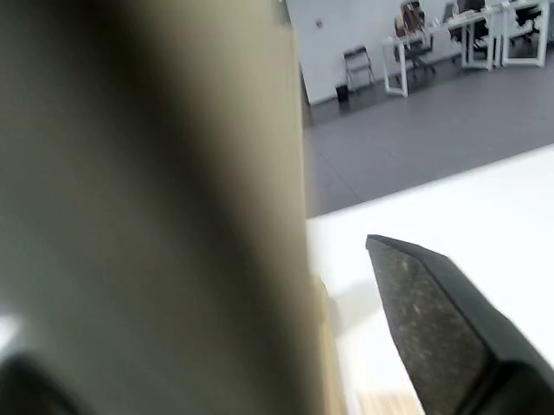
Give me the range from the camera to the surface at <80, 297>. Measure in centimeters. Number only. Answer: 6.7
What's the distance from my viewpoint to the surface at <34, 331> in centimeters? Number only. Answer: 6.5
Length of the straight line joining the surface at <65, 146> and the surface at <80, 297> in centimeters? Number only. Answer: 3.7
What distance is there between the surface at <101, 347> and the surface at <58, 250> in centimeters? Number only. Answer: 2.8
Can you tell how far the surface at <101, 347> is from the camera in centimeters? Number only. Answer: 7.0
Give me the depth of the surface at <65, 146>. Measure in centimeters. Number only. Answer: 6.1
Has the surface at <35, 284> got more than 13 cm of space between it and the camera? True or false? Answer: false
